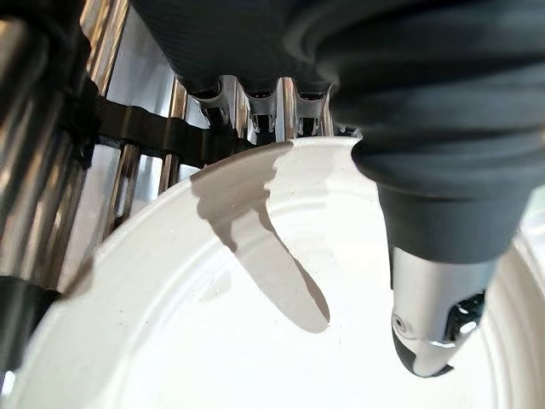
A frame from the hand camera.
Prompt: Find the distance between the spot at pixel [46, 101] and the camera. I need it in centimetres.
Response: The spot at pixel [46, 101] sits about 7.4 centimetres away.

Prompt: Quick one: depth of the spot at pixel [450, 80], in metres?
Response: Estimated at 0.044 metres.

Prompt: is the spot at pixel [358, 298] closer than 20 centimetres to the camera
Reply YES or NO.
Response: YES

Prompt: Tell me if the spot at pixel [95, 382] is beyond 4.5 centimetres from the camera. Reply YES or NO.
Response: YES

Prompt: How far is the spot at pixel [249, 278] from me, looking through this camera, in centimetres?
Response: About 13.1 centimetres from the camera.

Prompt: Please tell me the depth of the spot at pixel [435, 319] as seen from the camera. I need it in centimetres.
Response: 7.1 centimetres or so.

